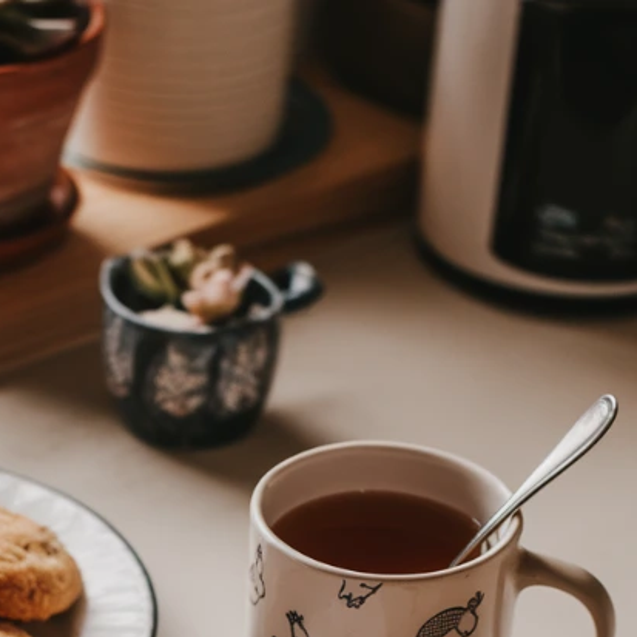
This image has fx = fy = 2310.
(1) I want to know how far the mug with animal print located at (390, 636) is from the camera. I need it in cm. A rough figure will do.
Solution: about 74 cm
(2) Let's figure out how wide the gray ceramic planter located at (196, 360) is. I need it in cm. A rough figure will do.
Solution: about 9 cm
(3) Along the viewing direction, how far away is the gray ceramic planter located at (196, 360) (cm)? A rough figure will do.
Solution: about 93 cm
